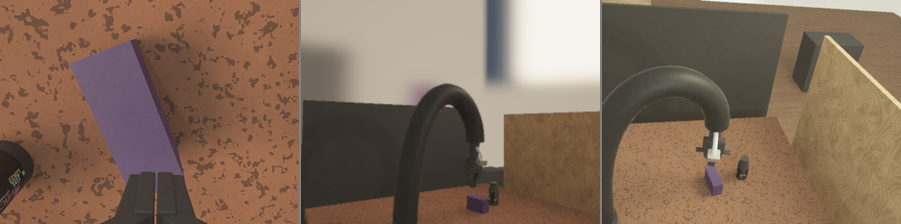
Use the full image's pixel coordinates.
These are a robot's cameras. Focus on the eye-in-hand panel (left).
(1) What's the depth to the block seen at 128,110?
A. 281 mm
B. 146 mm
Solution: B. 146 mm
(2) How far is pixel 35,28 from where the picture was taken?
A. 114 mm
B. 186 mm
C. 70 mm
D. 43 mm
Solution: B. 186 mm
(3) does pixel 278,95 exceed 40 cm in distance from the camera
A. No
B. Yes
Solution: A. No
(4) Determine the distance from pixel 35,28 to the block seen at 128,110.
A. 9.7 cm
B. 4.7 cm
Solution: A. 9.7 cm
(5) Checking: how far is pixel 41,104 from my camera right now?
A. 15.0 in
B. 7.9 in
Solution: B. 7.9 in
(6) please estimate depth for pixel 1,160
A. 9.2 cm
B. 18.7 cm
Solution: B. 18.7 cm
